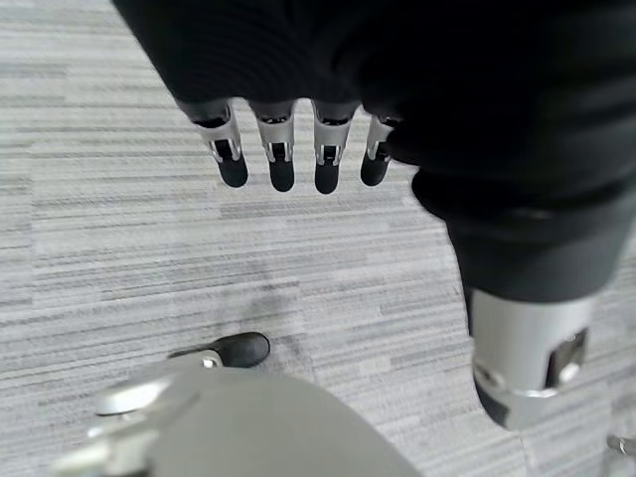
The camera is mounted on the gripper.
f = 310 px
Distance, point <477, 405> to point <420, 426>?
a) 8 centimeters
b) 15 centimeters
b)
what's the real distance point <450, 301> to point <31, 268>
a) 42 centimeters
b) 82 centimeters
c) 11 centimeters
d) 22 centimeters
b)
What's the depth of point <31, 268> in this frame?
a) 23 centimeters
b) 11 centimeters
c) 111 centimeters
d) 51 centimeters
d)
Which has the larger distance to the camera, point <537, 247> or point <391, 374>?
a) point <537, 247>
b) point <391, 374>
b)
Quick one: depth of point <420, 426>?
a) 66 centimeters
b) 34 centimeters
a)
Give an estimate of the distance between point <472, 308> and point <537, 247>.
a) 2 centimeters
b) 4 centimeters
a)
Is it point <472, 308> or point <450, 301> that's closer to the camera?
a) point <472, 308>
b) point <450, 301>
a)
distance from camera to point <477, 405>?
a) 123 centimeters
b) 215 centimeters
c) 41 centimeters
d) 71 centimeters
d)
